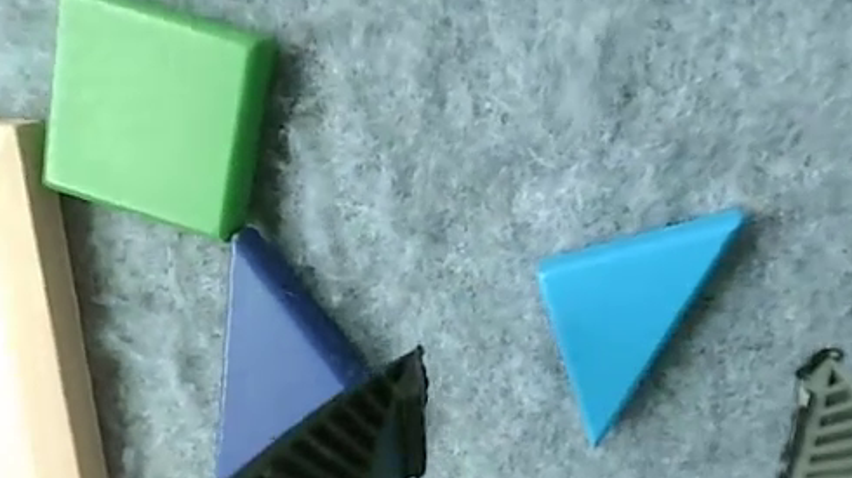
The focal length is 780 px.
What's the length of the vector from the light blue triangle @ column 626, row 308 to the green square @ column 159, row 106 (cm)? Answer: 8.3 centimetres.
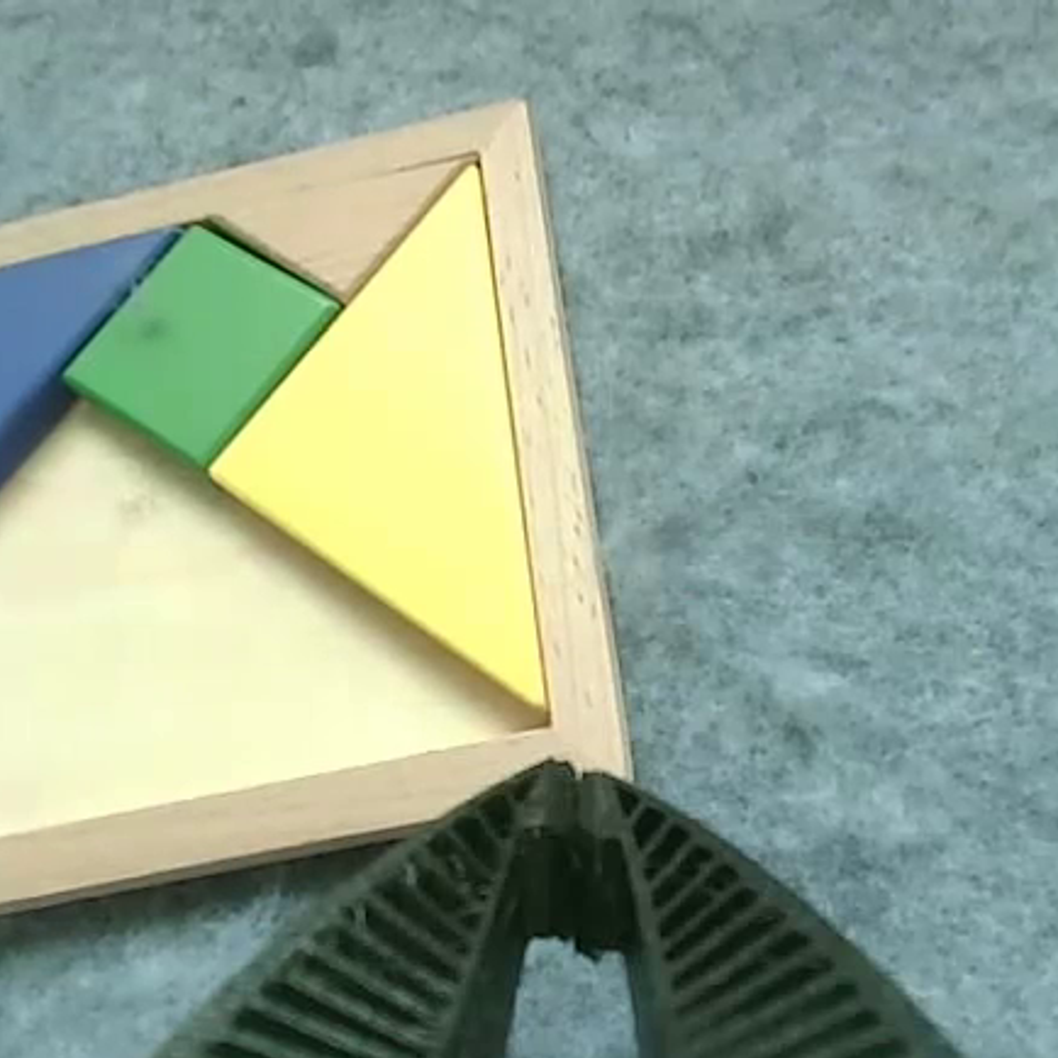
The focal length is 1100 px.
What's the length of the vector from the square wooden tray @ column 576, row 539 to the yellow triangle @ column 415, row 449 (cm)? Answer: 3.0 centimetres.
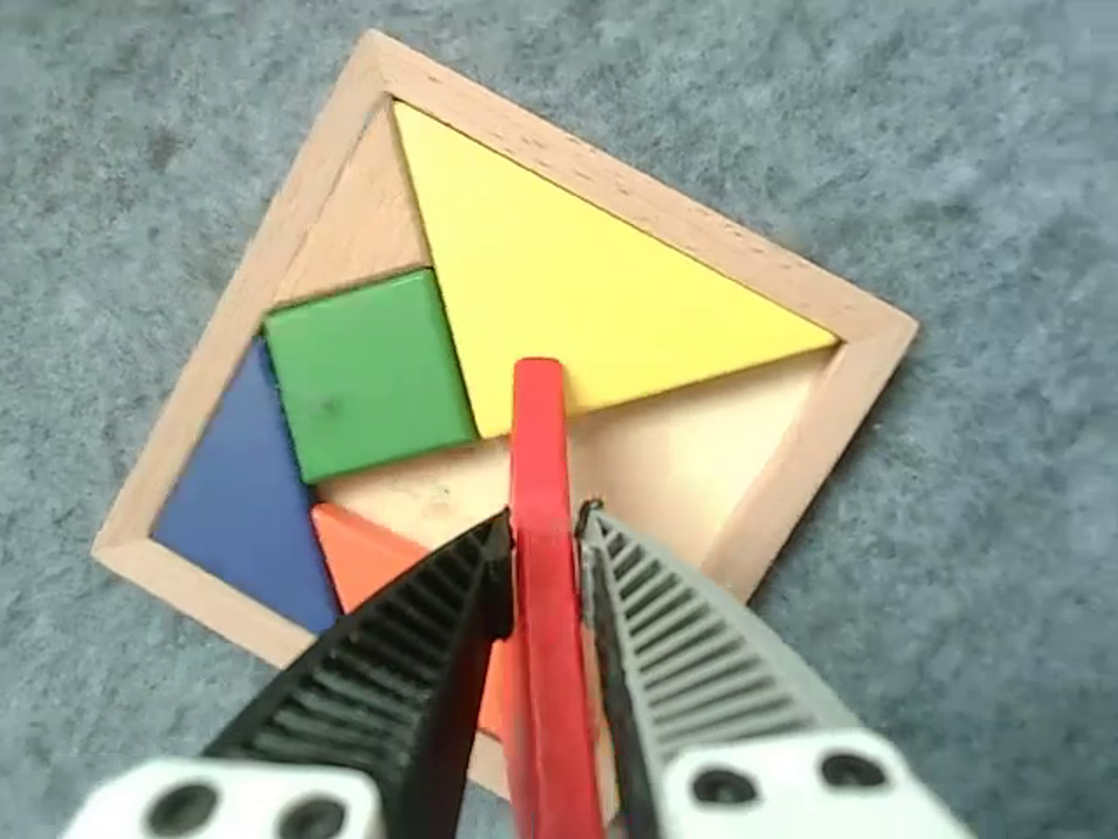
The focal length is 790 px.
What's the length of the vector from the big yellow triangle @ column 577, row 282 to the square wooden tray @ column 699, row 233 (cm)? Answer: 2.4 centimetres.
